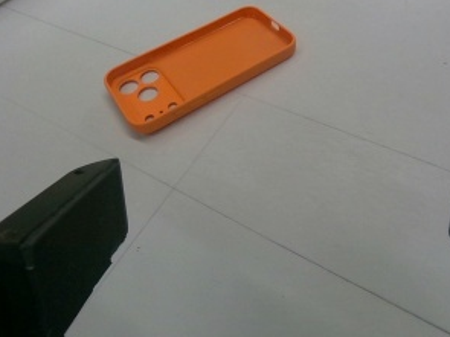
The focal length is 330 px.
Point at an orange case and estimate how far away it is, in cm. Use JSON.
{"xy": [188, 72], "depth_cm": 28.1}
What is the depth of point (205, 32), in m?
0.306
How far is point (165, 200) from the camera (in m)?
0.220
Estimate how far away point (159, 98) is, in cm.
26.8
